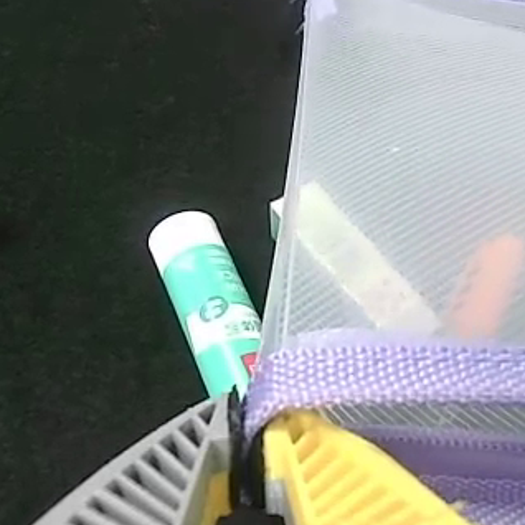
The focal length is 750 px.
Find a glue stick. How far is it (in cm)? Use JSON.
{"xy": [205, 301], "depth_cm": 19.1}
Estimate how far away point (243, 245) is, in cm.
22.9
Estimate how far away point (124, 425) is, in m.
0.20
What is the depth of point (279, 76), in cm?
27.1
